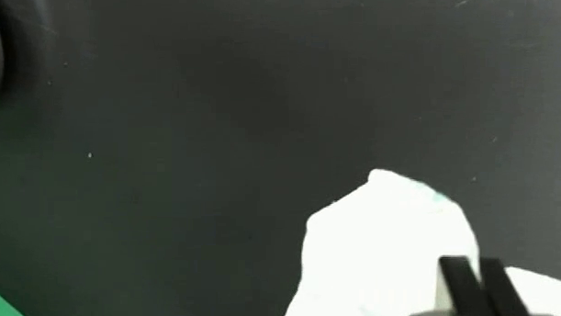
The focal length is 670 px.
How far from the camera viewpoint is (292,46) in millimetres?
316

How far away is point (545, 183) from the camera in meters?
0.308

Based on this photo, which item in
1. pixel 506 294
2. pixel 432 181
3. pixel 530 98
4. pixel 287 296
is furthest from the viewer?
pixel 287 296

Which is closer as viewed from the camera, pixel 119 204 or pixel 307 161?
pixel 307 161

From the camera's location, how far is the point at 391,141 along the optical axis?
1.053 ft

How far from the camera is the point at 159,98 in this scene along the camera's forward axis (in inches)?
13.65

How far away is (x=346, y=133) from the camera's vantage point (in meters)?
0.326

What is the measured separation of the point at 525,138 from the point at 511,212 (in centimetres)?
3.9

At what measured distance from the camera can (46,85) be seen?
0.361 m

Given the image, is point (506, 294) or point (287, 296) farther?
point (287, 296)

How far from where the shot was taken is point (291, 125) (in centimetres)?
33.2

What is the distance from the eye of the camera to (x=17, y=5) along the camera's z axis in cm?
34.7

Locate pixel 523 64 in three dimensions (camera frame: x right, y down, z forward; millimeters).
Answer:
(106, -41, 290)

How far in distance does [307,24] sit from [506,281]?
0.626ft

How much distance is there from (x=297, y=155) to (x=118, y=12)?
107 mm

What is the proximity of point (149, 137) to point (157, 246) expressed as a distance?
0.066 m

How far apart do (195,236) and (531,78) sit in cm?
19.4

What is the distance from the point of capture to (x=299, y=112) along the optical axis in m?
0.328

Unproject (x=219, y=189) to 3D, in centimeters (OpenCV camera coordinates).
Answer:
(-3.1, 1.7, 35.9)

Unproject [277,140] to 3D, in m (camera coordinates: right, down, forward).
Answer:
(-0.001, -0.008, 0.337)

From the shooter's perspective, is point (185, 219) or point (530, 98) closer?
point (530, 98)

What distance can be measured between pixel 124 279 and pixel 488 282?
29.5 cm

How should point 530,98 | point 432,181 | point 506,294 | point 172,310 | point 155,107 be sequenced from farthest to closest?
point 172,310 > point 155,107 > point 432,181 > point 530,98 > point 506,294
